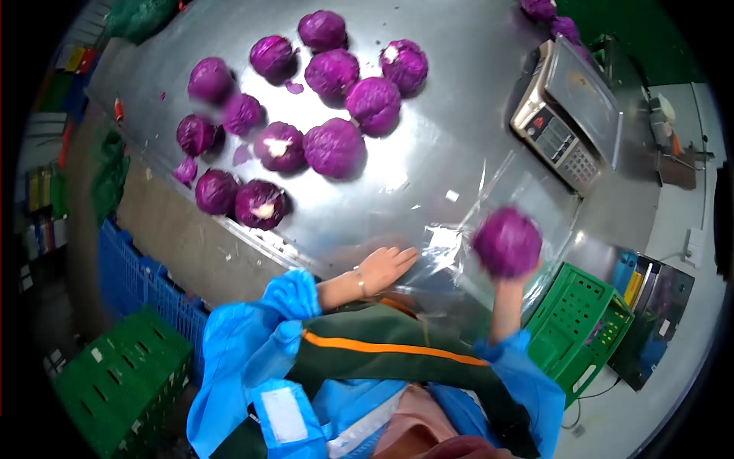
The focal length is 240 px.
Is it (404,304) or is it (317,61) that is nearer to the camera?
(317,61)

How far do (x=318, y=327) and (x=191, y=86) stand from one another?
562 mm

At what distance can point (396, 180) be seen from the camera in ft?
1.641

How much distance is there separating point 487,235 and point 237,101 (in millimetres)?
514

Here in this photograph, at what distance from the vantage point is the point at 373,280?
0.419 m

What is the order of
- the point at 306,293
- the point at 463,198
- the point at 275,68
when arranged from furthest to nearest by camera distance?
the point at 463,198, the point at 275,68, the point at 306,293

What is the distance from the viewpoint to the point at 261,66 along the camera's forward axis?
0.367m

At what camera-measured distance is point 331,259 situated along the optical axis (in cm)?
52.4

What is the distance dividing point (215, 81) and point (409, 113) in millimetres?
448

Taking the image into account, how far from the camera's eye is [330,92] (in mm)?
387

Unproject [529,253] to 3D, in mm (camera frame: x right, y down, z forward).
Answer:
(204, 41, 260)

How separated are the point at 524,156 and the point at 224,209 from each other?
71.0cm

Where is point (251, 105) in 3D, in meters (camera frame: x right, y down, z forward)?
(-0.255, -0.243, 0.394)

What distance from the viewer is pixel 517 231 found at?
264 mm

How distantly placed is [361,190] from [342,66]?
26.1 cm

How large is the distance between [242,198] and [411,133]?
37.6cm

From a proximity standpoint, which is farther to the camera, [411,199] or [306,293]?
[411,199]

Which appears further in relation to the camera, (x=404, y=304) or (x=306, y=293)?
(x=404, y=304)

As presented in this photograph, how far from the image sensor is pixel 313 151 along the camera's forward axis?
37.9 cm

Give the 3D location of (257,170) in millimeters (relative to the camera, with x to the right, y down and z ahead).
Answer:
(-268, -119, 478)

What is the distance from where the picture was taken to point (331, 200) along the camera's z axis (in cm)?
50.7

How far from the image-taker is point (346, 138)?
0.380 m

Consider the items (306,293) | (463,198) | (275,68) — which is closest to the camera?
(306,293)
